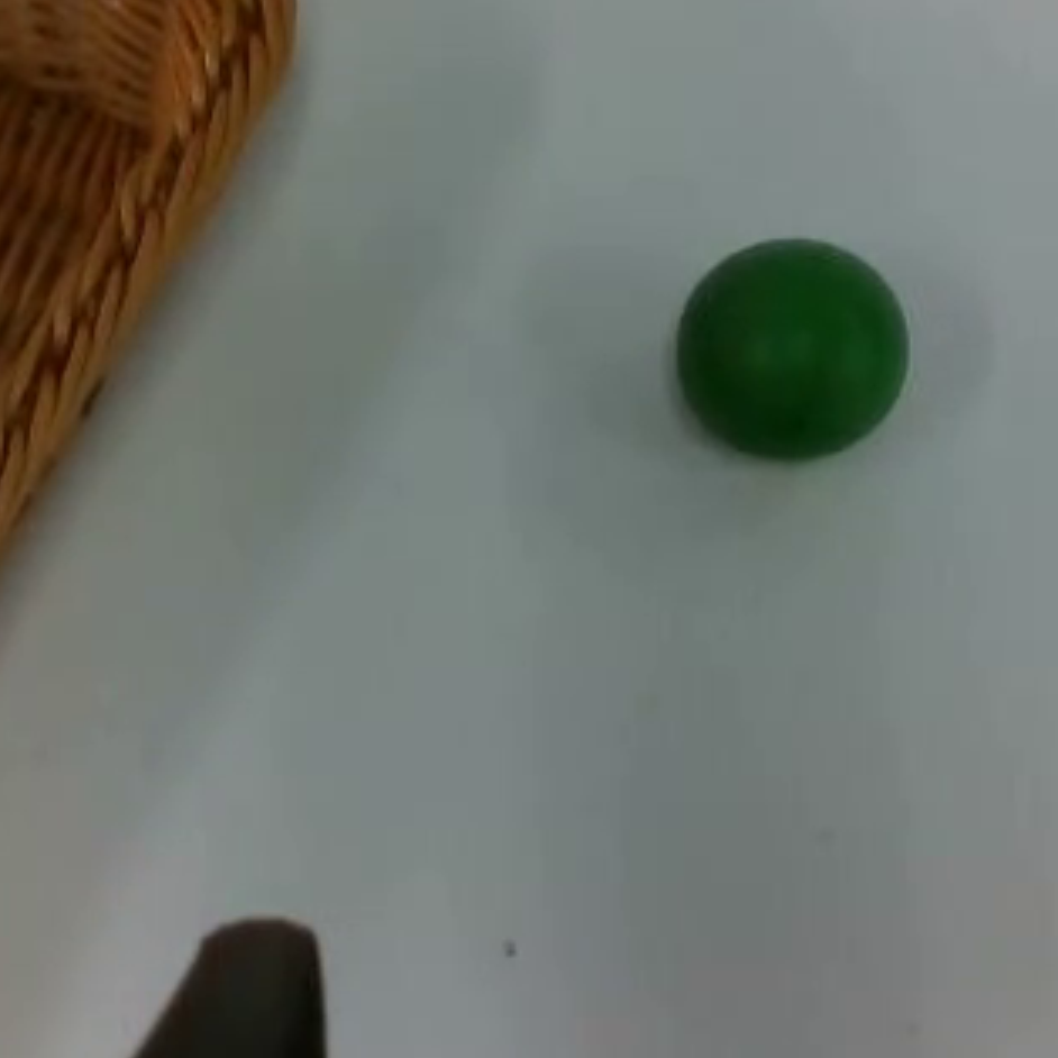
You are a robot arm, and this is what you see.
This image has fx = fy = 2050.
The breadth of the small green ball is about 4.3 centimeters.
The small green ball lies at roughly 38.2 centimeters from the camera.
